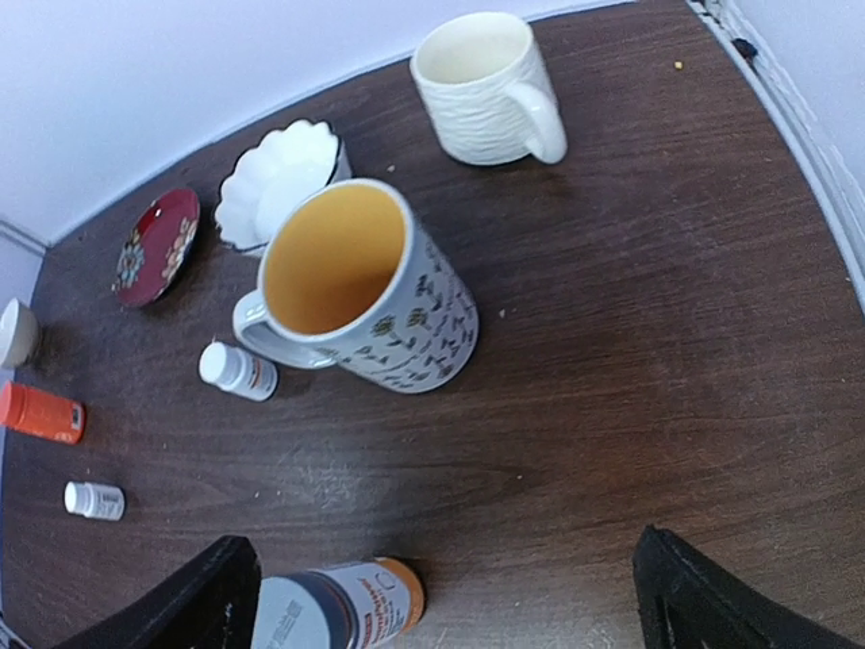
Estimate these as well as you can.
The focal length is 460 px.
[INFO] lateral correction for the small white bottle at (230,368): Left: 5.9 in.
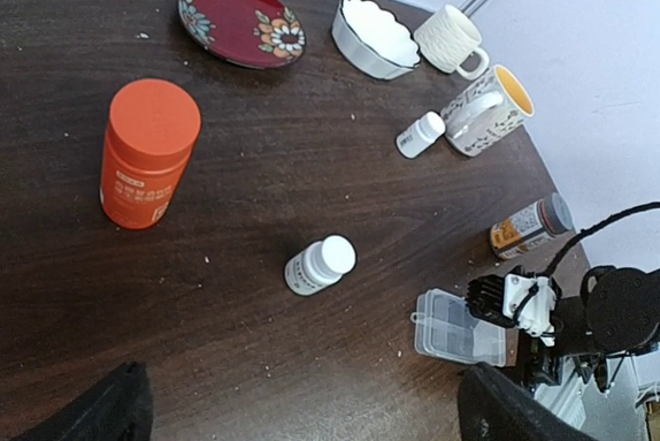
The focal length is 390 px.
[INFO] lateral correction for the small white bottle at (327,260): Right: 0.6 in.
